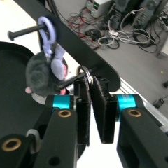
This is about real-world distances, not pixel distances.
[request] So how far is the spot at 112,100 from the spot at 141,40? Tell me briefly.
[reply] Estimated: 153 centimeters.
[request] Compute the depth of the spot at 104,43 in camera coordinates. Tell me briefly.
[reply] Close to 137 centimeters.
[request] What's the depth of the spot at 141,40 in this frame? Answer in a sentence.
[reply] Its depth is about 146 centimeters.
[request] Would you say the spot at 10,34 lies more than 6.7 centimeters from where the camera is? Answer yes or no.
[reply] yes
[request] What's the distance to the spot at 26,148 from the camera position? Answer in a sentence.
[reply] Its depth is about 5 centimeters.
